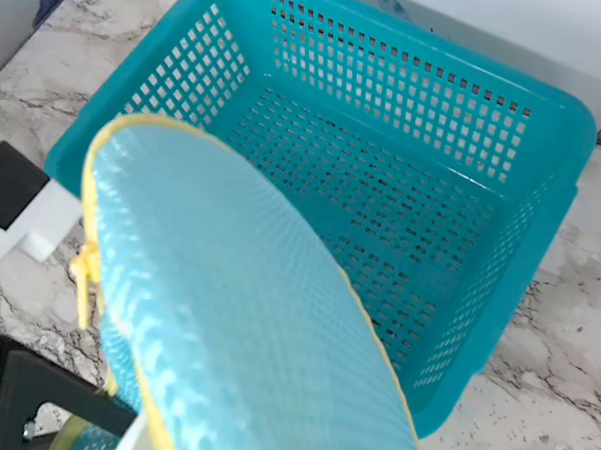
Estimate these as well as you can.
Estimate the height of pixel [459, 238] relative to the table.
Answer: approx. 0.0 cm
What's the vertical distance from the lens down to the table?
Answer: approx. 45.1 cm
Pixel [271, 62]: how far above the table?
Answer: approx. 2.2 cm
